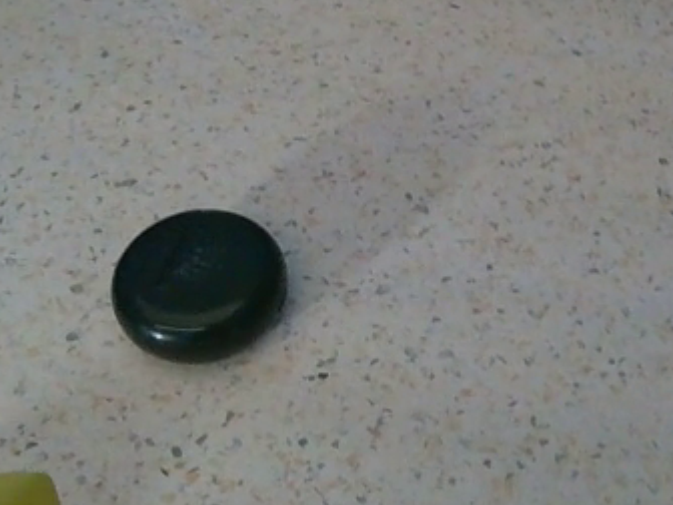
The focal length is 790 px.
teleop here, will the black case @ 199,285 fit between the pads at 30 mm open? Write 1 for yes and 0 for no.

0

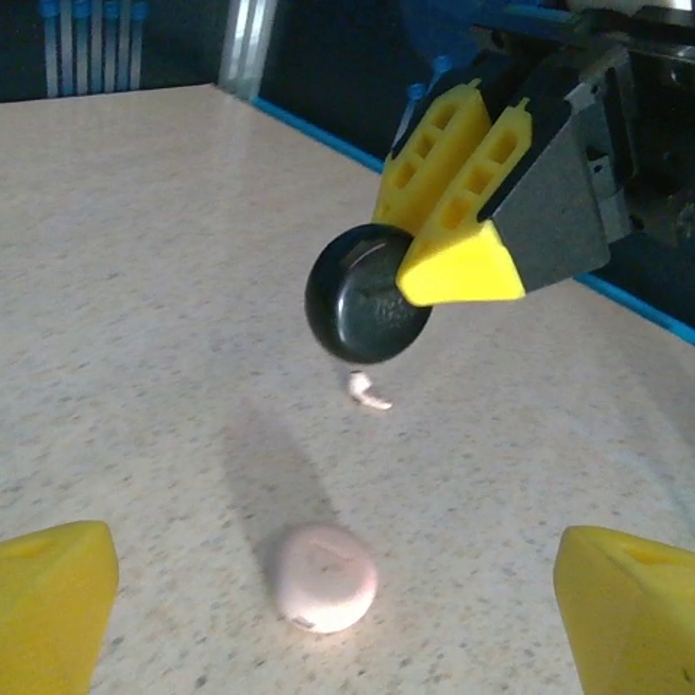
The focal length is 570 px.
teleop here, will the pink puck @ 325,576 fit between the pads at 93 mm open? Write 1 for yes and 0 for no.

1

